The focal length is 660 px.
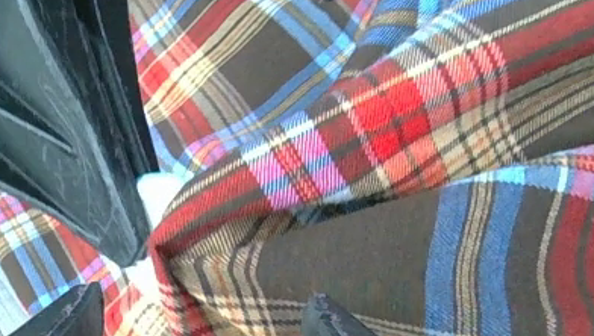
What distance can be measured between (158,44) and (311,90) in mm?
121

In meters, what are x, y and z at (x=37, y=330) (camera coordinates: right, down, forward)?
(-0.046, 0.029, 0.109)

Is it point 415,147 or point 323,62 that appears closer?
point 415,147

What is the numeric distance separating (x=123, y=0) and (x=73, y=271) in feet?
0.81

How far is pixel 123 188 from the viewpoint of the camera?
180mm

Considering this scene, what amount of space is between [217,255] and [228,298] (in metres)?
0.01

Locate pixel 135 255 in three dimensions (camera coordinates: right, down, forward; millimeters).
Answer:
(-47, 25, 186)

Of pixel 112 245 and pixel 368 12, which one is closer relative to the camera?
pixel 112 245

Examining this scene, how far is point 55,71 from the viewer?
0.548ft

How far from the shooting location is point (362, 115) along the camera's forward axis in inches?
7.22

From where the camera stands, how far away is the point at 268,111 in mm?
362

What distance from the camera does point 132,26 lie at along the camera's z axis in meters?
0.43

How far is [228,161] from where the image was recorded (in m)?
0.18

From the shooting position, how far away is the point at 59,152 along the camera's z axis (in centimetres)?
18.2

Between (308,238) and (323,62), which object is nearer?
(308,238)

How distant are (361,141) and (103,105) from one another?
0.07m

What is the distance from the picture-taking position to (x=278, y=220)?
18.1cm

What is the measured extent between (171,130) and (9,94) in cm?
20.9

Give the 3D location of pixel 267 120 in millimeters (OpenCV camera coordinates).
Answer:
(-17, -25, 358)

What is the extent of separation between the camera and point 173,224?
17.6 centimetres

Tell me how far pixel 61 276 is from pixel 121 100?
0.25 metres
